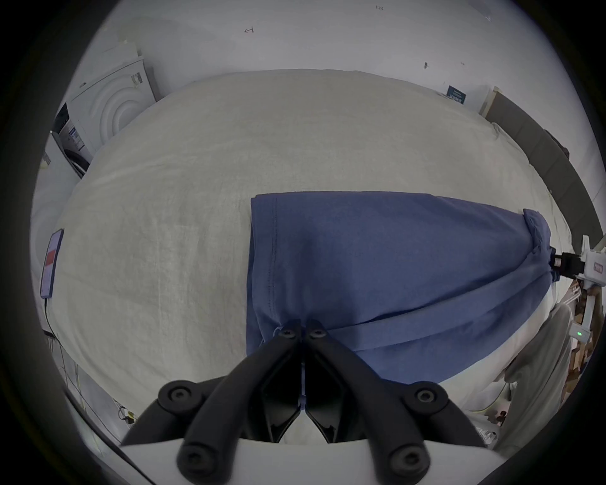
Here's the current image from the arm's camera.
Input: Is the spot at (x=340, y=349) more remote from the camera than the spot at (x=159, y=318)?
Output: no
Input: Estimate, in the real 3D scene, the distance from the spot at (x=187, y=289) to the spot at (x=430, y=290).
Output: about 20.2cm
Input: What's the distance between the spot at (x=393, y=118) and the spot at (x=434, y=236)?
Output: about 28.5cm
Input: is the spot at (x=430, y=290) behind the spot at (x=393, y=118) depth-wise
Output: no
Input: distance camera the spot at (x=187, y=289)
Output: about 12.4cm
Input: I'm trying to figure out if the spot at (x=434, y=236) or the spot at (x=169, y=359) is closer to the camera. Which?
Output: the spot at (x=169, y=359)
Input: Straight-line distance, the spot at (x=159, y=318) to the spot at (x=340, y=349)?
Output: about 14.5cm
